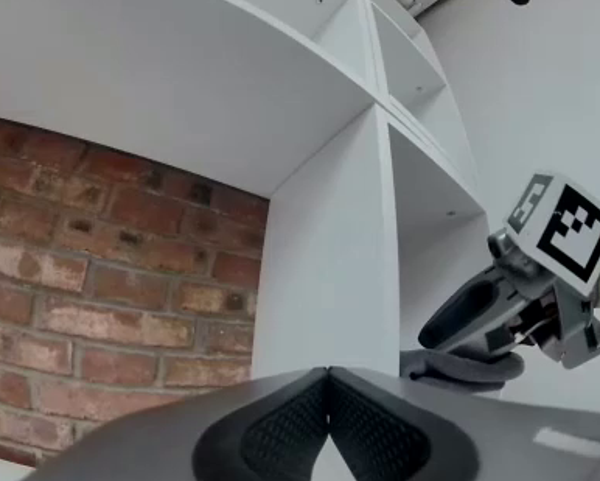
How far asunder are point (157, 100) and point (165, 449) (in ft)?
0.91

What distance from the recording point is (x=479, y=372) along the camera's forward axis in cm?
14.1

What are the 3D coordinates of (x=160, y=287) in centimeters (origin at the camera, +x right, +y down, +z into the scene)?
(-21.3, 6.8, 33.3)

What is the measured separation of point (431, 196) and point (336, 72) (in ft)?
0.71

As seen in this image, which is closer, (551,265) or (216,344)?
(551,265)

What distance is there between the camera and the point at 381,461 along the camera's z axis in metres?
0.06

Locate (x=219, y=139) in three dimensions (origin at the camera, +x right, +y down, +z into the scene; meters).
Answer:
(-0.095, -0.119, 0.265)

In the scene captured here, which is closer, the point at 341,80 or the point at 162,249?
the point at 341,80

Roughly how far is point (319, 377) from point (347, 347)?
69 millimetres

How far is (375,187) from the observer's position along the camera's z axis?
0.17 m

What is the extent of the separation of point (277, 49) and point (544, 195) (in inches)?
8.95

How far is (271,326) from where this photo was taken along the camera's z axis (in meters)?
0.27

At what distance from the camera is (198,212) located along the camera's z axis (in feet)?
1.28

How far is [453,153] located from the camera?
0.39m

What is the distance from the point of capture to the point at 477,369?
0.468 ft

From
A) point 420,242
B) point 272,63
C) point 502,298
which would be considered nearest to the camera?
point 502,298

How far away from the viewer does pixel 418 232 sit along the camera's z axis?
1.372ft

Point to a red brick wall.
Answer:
(41, 282)
